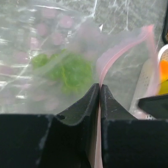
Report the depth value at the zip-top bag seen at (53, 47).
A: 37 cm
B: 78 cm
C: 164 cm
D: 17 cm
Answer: A: 37 cm
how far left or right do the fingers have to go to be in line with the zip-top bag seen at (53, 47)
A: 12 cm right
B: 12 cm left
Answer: B: 12 cm left
